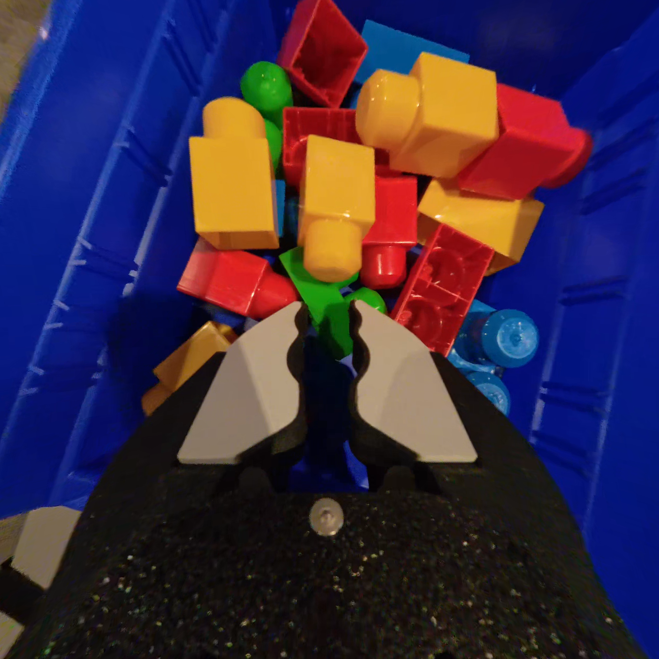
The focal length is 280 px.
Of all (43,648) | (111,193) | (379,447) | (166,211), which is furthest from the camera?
(166,211)

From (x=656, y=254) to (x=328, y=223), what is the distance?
4.81 inches

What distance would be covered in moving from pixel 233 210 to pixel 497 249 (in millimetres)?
137

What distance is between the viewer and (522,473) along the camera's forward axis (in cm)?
6.1

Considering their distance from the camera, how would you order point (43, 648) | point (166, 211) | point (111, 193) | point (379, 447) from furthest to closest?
point (166, 211) → point (111, 193) → point (379, 447) → point (43, 648)

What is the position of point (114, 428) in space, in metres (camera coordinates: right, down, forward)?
(-0.102, 0.047, 0.132)

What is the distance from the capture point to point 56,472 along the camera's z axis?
0.365 ft

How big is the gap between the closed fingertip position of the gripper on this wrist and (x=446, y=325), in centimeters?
6.2

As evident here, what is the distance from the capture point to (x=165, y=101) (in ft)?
0.373

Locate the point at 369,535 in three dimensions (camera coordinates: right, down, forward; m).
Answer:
(0.007, 0.036, 0.048)

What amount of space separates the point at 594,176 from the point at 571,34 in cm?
7.8

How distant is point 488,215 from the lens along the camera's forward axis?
0.152 metres

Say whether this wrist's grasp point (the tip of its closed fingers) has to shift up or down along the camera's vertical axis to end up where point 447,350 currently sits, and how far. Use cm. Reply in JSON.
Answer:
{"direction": "down", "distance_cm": 2.0}

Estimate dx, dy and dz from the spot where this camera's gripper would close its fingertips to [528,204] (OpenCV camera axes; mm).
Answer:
(110, -60, 9)

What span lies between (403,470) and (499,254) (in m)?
0.141

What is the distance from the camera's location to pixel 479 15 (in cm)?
14.5

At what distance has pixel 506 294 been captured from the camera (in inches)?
6.50

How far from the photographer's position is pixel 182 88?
121mm

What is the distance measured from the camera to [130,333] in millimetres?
127

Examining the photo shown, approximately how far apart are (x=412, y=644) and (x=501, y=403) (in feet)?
0.342

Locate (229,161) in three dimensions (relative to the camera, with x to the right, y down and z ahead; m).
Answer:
(-0.040, -0.068, 0.111)

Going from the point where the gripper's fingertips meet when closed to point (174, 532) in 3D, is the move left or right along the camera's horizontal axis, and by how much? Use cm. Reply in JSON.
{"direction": "left", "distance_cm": 2.7}

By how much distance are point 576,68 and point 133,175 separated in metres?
0.234

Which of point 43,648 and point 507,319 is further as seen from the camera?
point 507,319

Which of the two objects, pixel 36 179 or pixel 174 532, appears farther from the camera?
pixel 36 179

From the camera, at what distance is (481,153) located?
5.03 inches

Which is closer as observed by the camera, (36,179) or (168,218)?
(36,179)
